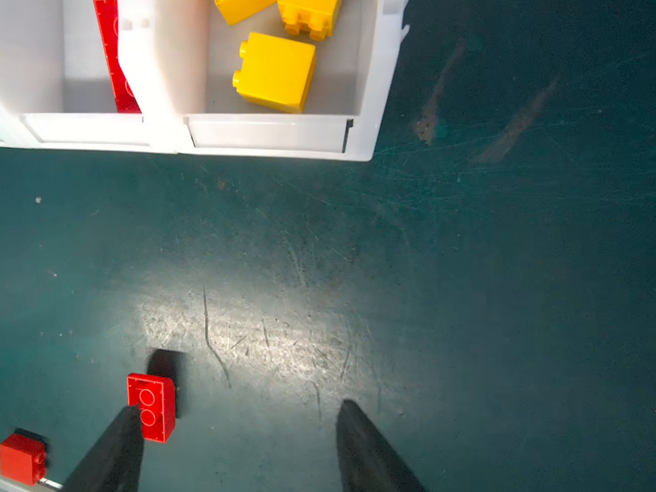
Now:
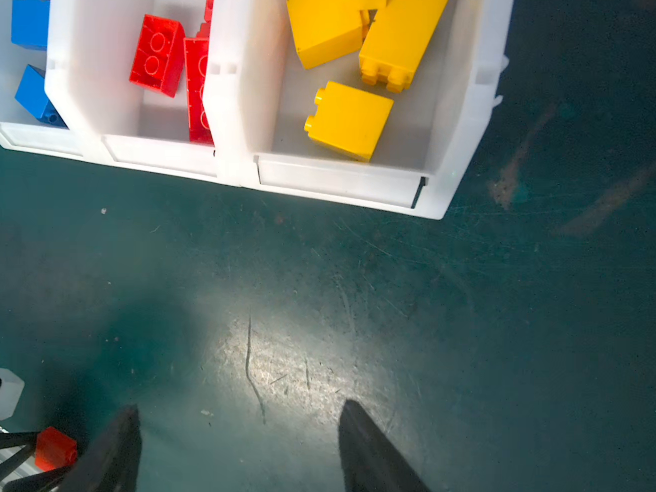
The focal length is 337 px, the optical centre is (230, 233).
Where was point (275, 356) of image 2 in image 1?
[233, 320]
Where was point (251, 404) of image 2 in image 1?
[215, 371]
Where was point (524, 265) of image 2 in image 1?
[449, 195]
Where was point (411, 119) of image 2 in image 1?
[336, 67]
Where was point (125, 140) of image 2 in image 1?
[47, 118]
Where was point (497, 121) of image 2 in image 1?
[414, 60]
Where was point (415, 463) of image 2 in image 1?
[371, 397]
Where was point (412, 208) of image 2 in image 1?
[342, 153]
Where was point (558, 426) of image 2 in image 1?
[489, 339]
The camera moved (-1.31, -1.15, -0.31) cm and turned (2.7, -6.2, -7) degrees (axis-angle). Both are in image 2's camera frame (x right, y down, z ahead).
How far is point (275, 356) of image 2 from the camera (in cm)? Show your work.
Same point in image 1: (233, 320)
Lens distortion: small, but non-square pixels can throw off triangulation
Estimated depth: about 25.5 cm
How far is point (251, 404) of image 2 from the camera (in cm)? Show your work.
Same point in image 1: (215, 371)
Lens distortion: small, but non-square pixels can throw off triangulation
Estimated depth: about 26.5 cm
